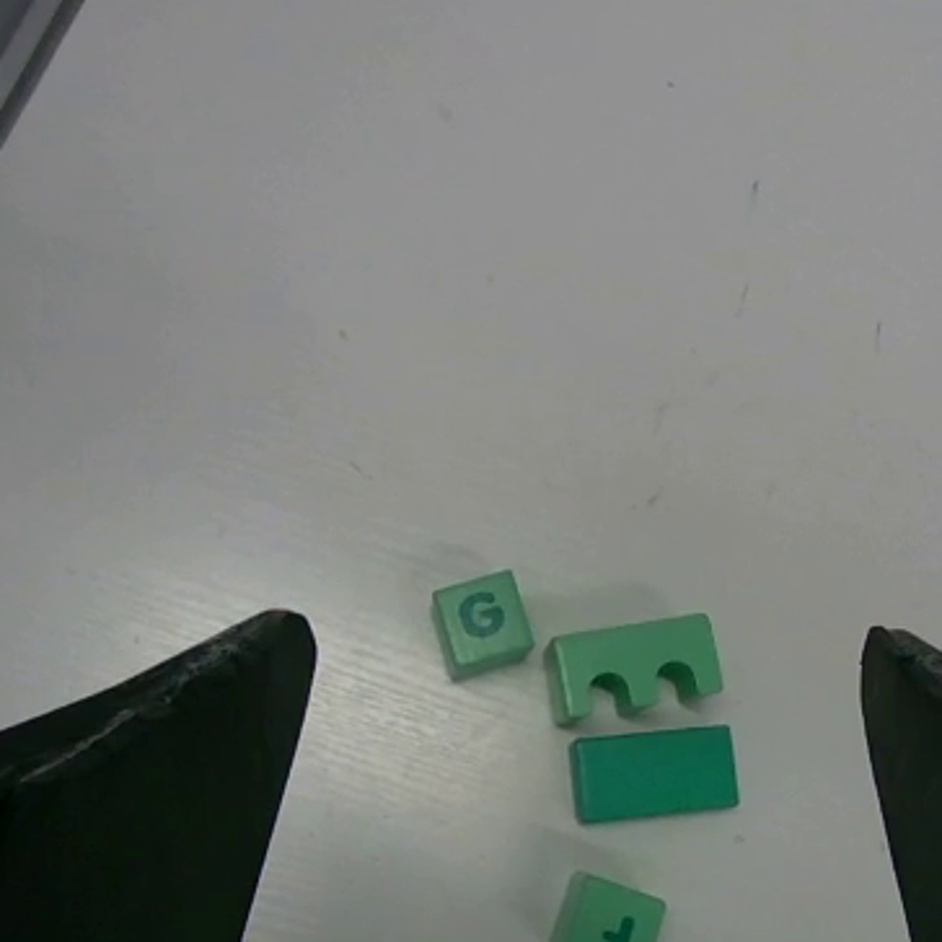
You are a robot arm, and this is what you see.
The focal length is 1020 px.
Operator: If the gripper moves 40 mm in the direction it points, is it still short of the green brick seen at column 606, row 932, or not? Return a boolean.
Robot: False
Operator: side-to-side offset of the green brick seen at column 606, row 932 from fingertips
[mm]
Robot: 1 mm to the right.
